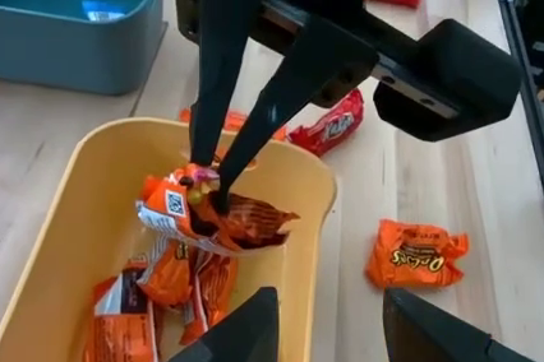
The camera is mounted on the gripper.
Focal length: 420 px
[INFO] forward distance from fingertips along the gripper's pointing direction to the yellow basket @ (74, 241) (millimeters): 108
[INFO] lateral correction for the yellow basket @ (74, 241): left
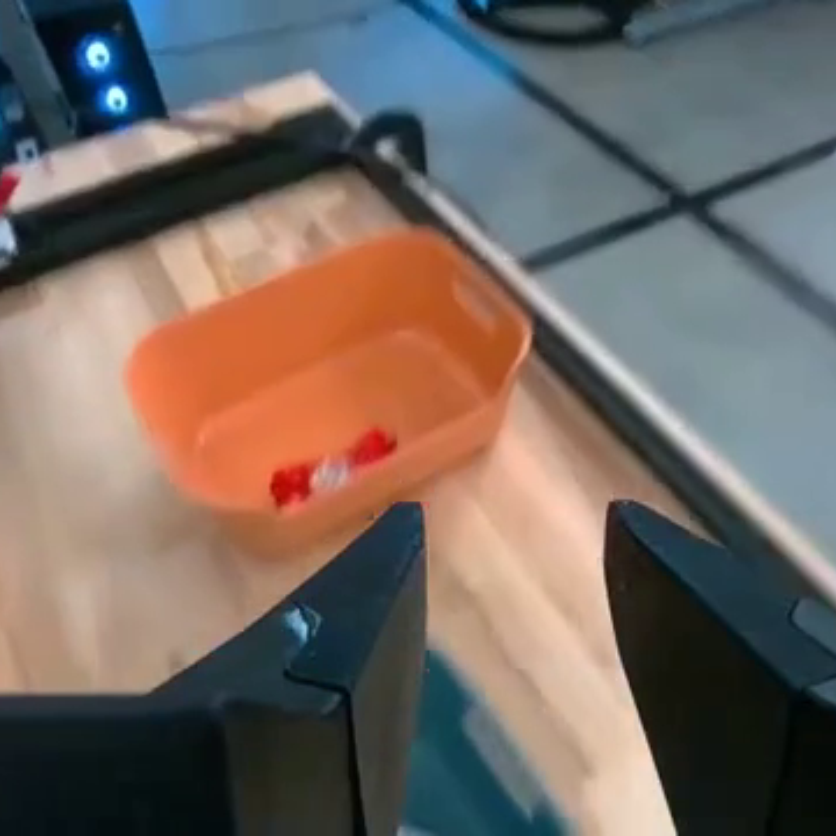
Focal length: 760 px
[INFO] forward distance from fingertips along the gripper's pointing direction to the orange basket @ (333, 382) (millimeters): 375
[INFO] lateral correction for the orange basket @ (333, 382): left
